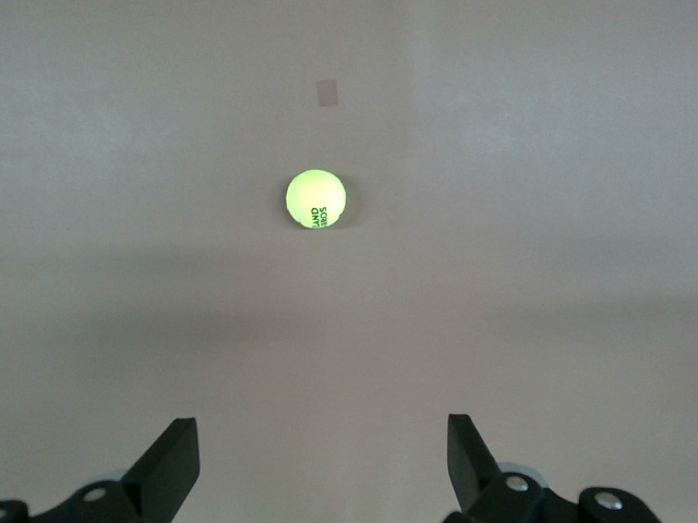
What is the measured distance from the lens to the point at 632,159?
530mm

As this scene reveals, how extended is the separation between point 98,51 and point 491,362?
0.62m

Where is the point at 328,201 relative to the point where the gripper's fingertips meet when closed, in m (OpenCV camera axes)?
(-0.016, -0.135, 0.306)

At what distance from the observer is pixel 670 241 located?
1.812ft

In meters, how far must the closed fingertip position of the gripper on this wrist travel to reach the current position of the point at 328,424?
0.45

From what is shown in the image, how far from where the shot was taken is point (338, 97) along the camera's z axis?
0.50 metres

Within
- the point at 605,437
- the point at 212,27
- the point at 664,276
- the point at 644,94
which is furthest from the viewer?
the point at 605,437

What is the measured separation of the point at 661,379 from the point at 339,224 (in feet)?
1.65

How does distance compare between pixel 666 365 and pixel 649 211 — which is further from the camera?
pixel 666 365

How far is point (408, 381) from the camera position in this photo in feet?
1.90

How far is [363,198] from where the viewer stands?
528 millimetres

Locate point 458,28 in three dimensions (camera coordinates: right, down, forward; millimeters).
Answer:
(125, -279, 493)

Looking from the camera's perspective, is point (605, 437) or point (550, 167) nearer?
point (550, 167)

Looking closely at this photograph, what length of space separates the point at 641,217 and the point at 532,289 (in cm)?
16.7

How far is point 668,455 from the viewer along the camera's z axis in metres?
0.62

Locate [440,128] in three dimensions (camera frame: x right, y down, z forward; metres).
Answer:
(0.107, -0.169, 0.515)

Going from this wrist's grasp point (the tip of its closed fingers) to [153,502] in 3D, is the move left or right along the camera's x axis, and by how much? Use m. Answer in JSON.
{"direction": "left", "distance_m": 0.045}

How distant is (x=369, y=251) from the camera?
0.54 meters

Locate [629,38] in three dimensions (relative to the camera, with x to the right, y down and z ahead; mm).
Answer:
(332, -273, 502)

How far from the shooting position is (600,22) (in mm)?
497

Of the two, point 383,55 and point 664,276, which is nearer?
point 383,55

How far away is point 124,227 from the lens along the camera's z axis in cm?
52.4

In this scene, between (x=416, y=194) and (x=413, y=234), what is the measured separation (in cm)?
5.1

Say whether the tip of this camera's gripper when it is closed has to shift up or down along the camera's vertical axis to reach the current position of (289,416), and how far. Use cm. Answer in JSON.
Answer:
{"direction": "down", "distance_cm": 14.6}

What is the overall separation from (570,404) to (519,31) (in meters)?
0.50

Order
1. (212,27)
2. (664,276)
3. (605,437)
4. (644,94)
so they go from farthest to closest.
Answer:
1. (605,437)
2. (664,276)
3. (644,94)
4. (212,27)

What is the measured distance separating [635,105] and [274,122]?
44.4 cm
